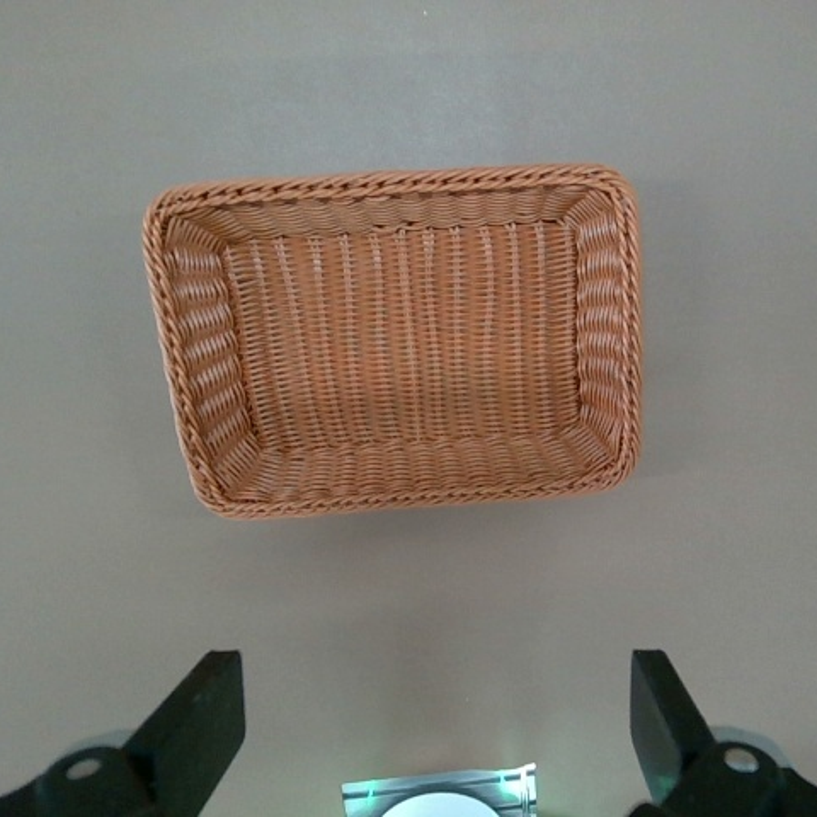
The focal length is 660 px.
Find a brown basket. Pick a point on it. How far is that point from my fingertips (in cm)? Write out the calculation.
Where the fingertips would meet: pixel (438, 665), depth ~ 16.4 cm
Brown basket: pixel (388, 182), depth ~ 44.9 cm
Forward = object depth - fingertip depth = 44.9 - 16.4 = 28.5 cm
Right of the fingertips ~ -5.2 cm
Down from the fingertips ~ -22.1 cm
Total distance = sqrt(forward**2 + right**2 + down**2) = sqrt(28.5**2 + (-5.2)**2 + (-22.1)**2) = 36.4 cm
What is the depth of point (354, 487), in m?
0.513
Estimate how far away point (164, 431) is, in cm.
54.2
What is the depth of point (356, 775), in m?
0.648
